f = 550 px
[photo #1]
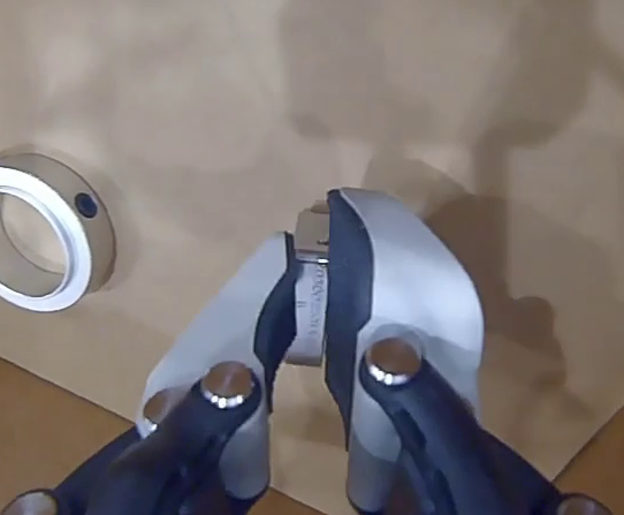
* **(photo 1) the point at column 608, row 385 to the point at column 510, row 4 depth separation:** 4 cm
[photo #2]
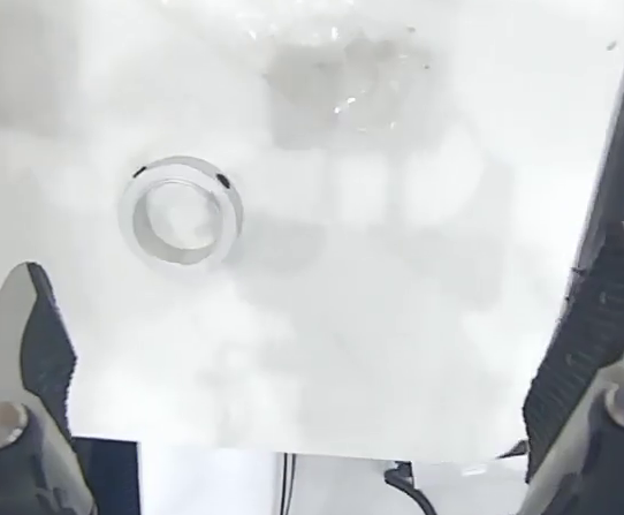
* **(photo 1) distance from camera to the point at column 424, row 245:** 10 cm
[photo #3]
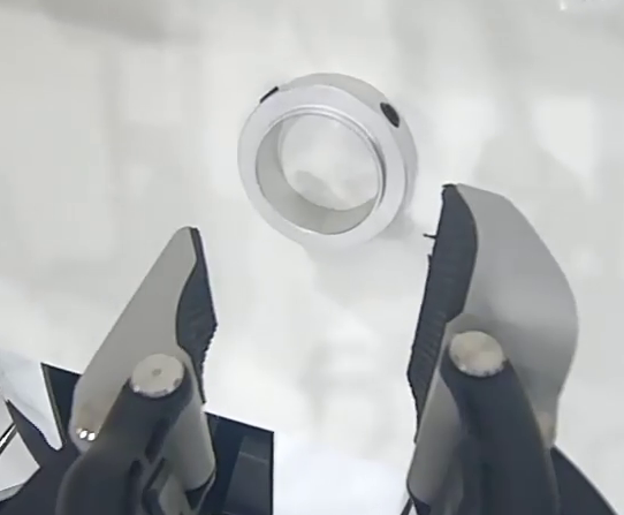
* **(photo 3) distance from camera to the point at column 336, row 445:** 22 cm
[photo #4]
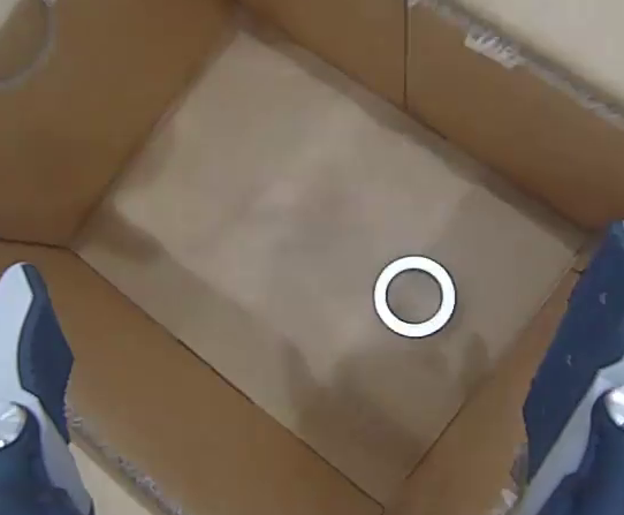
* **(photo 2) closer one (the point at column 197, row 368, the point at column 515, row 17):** the point at column 515, row 17
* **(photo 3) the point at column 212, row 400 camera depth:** 24 cm
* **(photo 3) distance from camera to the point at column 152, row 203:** 19 cm
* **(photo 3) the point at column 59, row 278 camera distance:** 23 cm
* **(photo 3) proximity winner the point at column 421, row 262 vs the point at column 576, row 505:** the point at column 576, row 505
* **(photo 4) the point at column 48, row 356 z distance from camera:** 10 cm
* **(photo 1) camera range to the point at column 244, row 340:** 10 cm
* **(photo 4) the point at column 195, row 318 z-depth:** 38 cm
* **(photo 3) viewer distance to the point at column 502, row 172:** 14 cm
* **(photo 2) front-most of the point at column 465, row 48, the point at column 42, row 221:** the point at column 465, row 48
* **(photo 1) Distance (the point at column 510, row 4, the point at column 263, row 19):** 6 cm
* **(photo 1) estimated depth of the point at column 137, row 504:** 7 cm
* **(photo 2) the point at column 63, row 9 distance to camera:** 20 cm
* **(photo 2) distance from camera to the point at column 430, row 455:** 28 cm
